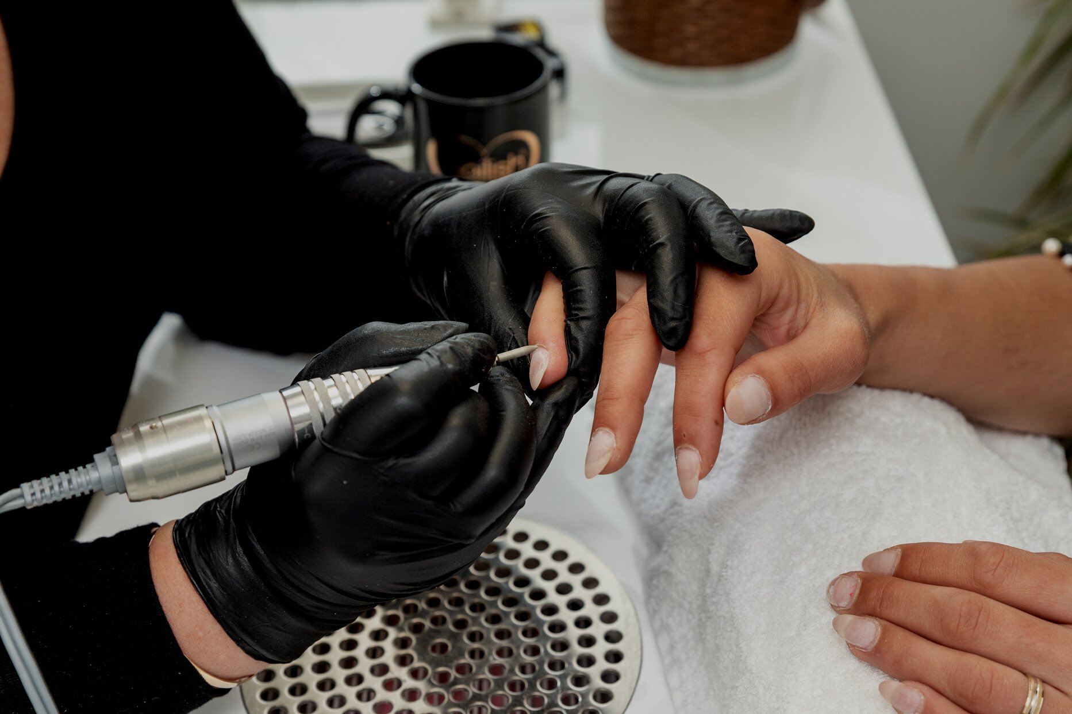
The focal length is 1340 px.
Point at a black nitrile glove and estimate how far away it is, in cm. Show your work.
Position in the image: (576, 247)
Edges: (408, 272), (810, 227)
Size in pixels = √((810 - 408)² + (272 - 227)²) = 405 px
Actual size ≈ 16.0 cm
Distance from the camera = focal length × actual size / size in pixels = 1340 × 16.0 / 405 = 52.9 cm
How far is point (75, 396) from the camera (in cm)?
57.3
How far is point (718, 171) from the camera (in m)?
0.779
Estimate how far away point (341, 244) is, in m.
0.674
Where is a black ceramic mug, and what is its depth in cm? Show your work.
Position in the image: (475, 108)
Edges: (346, 132), (563, 80)
Size in pixels = √((563 - 346)² + (132 - 80)²) = 223 px
Actual size ≈ 11.4 cm
Distance from the camera = focal length × actual size / size in pixels = 1340 × 11.4 / 223 = 68.5 cm
